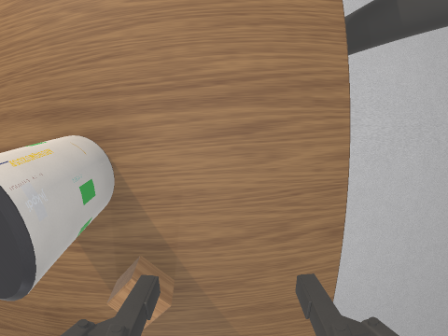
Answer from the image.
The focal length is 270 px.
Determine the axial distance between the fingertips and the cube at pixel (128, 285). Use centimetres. 4.0 centimetres
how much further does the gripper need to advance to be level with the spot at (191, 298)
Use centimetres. 8.2 centimetres
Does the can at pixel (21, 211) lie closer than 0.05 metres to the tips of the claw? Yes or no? no
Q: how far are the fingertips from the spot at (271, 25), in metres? 0.180 metres
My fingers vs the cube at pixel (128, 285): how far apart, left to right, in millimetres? left 73 millimetres
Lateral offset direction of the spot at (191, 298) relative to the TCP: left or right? left
